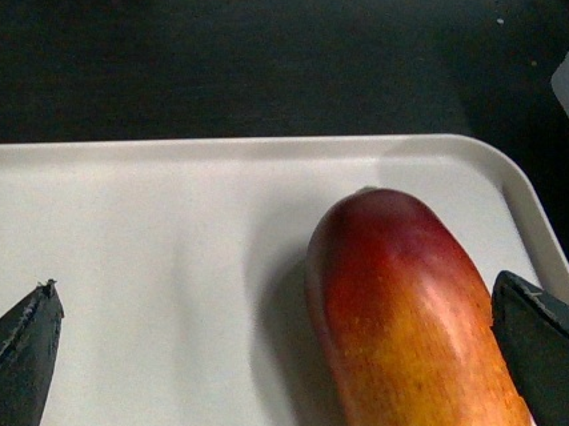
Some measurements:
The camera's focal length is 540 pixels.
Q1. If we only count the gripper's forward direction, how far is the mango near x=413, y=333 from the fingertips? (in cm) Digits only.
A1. 3.4

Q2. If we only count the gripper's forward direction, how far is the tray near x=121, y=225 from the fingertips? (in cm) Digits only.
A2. 11.9

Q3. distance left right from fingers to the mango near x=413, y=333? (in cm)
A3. 4.5 to the right

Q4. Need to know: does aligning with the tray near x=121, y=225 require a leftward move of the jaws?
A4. Yes.

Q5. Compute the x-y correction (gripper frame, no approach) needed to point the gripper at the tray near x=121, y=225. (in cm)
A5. 5.5 to the left; 7.3 down

